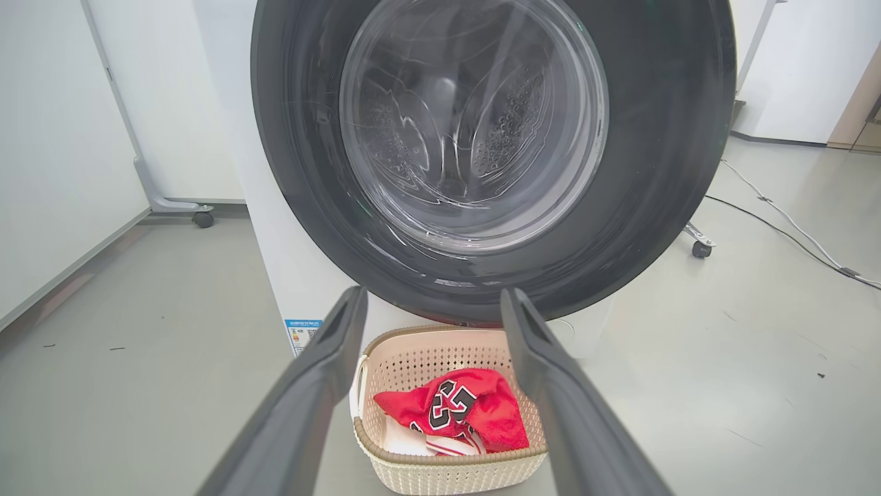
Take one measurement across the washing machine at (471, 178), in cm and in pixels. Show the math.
Real size: about 53.3 cm
Endpoints: (239, 178), (712, 178)
Size in the image = 712 - 239 = 473 px
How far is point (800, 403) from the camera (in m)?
0.630
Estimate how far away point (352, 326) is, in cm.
8.9
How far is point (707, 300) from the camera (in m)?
0.908
